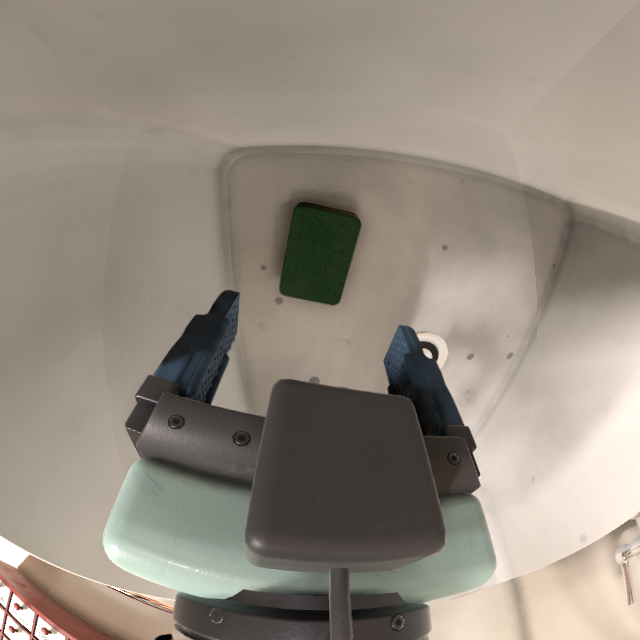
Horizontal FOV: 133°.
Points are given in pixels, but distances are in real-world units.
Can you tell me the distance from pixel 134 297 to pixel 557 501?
0.527m

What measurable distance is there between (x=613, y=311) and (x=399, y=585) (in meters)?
0.359

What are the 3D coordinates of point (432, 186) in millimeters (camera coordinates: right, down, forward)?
(117, -138, 248)

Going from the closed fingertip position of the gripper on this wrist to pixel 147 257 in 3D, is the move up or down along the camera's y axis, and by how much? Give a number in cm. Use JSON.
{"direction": "up", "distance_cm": 4.7}

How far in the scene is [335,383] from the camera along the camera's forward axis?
1.280ft

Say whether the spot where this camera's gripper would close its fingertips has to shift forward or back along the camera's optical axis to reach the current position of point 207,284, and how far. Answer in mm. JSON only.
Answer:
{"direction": "forward", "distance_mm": 98}

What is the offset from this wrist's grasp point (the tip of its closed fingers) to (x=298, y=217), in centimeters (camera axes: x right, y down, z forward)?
(-1.8, -9.8, 8.2)

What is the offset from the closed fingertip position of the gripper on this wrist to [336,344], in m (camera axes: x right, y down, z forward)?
(0.023, 0.026, 0.195)

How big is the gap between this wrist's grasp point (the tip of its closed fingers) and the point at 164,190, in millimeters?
146

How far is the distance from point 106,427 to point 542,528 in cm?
52.8

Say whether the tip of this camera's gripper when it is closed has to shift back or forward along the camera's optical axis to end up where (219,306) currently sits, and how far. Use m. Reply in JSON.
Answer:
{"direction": "back", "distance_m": 0.029}

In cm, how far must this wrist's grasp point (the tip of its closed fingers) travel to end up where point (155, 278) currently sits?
11.9

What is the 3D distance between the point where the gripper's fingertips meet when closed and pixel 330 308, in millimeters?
169

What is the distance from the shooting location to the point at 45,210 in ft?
0.229

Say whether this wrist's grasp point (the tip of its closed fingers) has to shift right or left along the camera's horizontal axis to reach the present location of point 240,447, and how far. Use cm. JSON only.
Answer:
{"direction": "left", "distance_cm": 1.7}

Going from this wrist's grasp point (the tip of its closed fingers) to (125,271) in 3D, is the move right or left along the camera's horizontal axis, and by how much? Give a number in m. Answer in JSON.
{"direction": "left", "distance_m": 0.115}

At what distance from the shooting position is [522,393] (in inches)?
13.77

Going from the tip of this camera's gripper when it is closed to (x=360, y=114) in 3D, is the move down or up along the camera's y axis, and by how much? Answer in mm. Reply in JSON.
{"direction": "up", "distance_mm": 108}

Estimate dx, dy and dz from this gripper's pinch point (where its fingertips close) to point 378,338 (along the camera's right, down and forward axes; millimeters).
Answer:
(77, 19, 189)

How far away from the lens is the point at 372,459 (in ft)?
0.139
